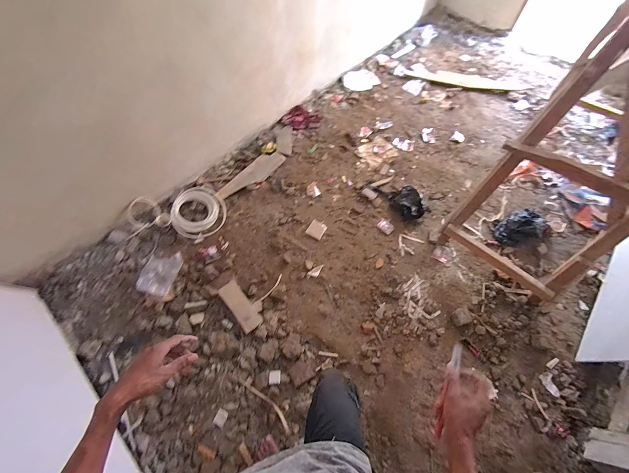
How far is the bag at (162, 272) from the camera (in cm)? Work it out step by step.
Opposite edges: (179, 252), (158, 298)
Actual span ≈ 29.0 cm
Apparent span = √((179 − 158)² + (298 − 252)²) = 51 px
Focal length ≈ 290 px
Distance from the camera = focal length × actual span / apparent span = 290 × 29.0 / 51 = 164.9 cm
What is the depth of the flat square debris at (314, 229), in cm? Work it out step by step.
Opposite edges: (320, 222), (311, 237)
Actual span ≈ 11.2 cm
Apparent span = √((320 − 311)² + (237 − 222)²) = 17 px
Distance from the camera = focal length × actual span / apparent span = 290 × 11.2 / 17 = 191.1 cm
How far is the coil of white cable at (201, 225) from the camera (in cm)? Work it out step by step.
Opposite edges: (169, 214), (227, 214)
Actual span ≈ 36.4 cm
Apparent span = 227 − 169 = 58 px
Distance from the camera = focal length × actual span / apparent span = 290 × 36.4 / 58 = 182.0 cm
